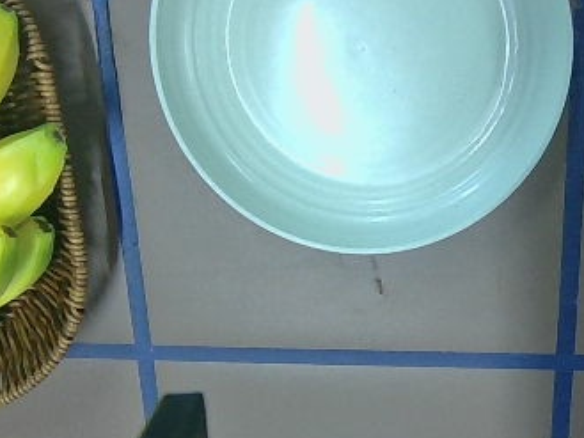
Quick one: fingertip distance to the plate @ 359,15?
0.276 m
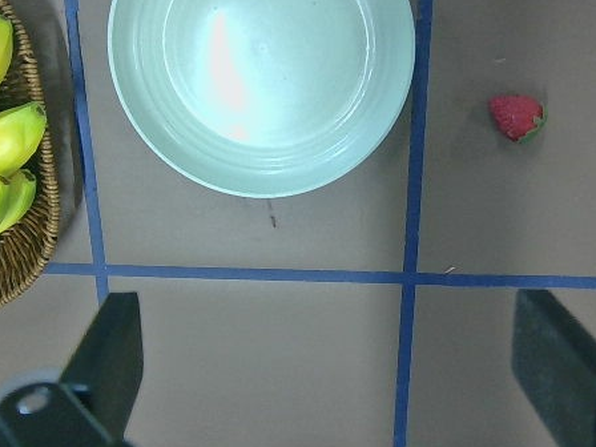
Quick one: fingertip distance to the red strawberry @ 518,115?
0.283 m
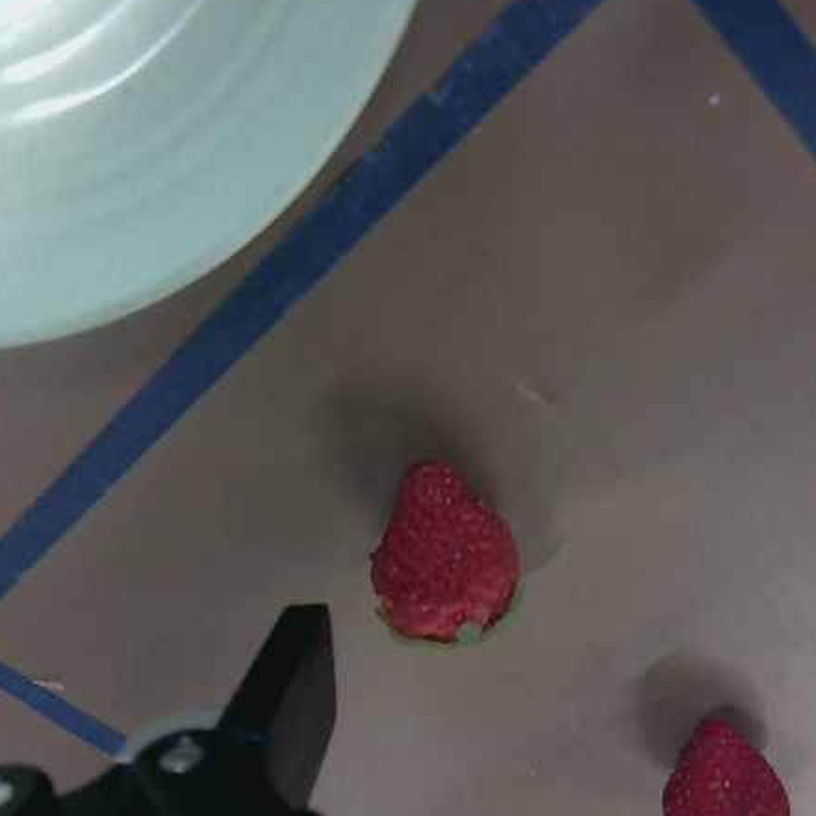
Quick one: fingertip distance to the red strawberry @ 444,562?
0.031 m
